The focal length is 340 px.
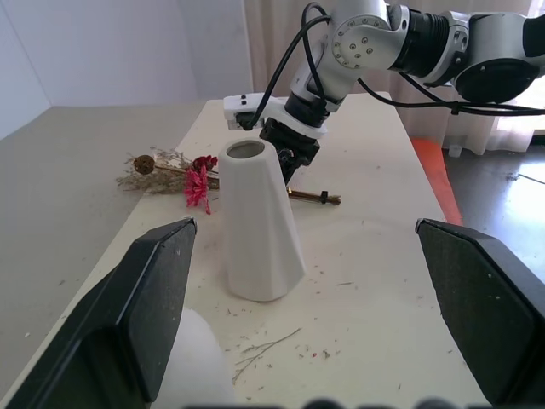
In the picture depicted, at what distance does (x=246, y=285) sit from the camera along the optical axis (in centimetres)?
29.8

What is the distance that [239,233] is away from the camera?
0.268 m

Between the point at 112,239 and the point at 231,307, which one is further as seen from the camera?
the point at 112,239

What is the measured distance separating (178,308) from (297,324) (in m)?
0.223

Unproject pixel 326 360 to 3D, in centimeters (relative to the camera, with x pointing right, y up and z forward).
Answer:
(4.2, -12.1, 26.4)

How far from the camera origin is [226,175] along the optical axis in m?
0.249

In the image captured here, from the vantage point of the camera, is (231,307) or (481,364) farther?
(231,307)

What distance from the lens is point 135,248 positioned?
7.5 centimetres

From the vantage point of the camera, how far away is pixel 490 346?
0.069m

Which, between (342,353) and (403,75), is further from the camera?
(403,75)

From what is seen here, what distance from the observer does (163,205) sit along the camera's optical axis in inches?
17.70

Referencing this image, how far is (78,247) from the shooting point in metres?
0.399

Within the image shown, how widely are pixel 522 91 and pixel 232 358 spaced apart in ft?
1.178

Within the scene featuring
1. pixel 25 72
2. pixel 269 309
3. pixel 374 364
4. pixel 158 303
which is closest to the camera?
pixel 158 303

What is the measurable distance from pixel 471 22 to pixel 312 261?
27.4cm

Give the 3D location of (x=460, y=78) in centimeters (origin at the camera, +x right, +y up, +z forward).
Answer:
(18.1, 12.5, 32.3)

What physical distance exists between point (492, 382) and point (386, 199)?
363mm

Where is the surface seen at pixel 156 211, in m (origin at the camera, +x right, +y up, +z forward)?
(-0.154, -0.007, 0.441)

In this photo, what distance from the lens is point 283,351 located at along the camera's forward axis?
0.896 feet

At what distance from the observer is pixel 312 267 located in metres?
0.339

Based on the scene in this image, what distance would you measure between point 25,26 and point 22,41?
3.5 cm

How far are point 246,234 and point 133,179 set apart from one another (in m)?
0.300

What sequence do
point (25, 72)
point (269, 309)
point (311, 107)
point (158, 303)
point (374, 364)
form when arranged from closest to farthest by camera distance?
point (158, 303), point (374, 364), point (269, 309), point (311, 107), point (25, 72)
